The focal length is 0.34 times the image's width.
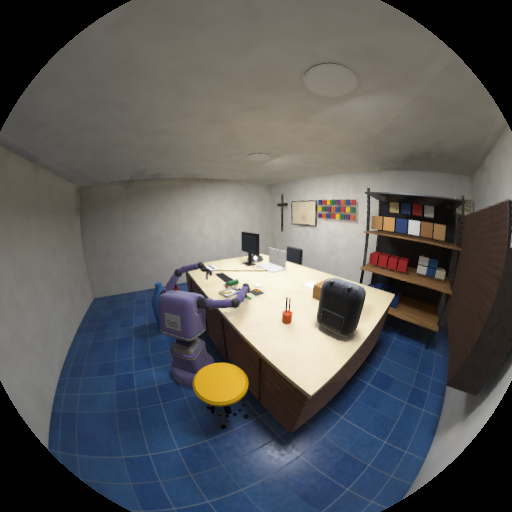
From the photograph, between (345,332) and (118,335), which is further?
(118,335)

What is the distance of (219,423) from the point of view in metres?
1.076

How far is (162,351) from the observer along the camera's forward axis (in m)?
2.010

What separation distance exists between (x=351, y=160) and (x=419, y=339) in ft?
11.550

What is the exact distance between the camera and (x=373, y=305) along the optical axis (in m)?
1.612

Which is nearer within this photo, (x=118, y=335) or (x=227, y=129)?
(x=227, y=129)

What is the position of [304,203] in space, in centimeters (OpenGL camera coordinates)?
(139.3, 150.8, -463.8)

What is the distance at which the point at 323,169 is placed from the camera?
3440 millimetres

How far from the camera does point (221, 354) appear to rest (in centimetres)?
211.3

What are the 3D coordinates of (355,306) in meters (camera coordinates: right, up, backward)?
(0.725, -0.368, -1.068)

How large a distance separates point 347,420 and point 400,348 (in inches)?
62.33

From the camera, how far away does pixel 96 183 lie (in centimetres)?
268.4

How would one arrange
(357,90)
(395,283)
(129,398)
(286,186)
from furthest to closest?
(286,186) → (395,283) → (129,398) → (357,90)

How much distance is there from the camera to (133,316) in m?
2.754

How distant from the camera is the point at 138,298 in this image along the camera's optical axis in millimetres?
3518

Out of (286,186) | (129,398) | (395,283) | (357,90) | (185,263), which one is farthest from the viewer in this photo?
(286,186)

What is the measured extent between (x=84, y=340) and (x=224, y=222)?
15.549ft

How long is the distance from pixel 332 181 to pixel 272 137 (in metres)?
2.509

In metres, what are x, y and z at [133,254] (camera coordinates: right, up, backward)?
(-3.228, 0.040, -3.725)

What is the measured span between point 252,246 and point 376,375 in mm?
2931

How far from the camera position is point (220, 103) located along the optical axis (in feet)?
3.828

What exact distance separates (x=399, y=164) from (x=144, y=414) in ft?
17.101

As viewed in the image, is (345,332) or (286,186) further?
(286,186)
